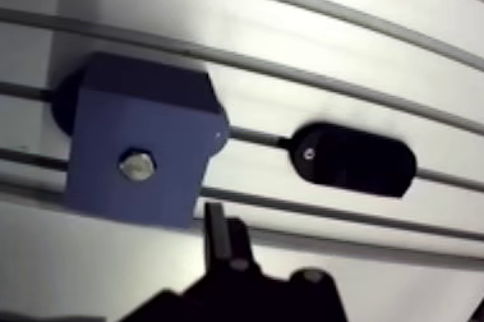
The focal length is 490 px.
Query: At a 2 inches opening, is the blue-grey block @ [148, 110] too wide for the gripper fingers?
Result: yes
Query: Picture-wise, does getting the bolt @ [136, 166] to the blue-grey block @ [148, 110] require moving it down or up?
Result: up
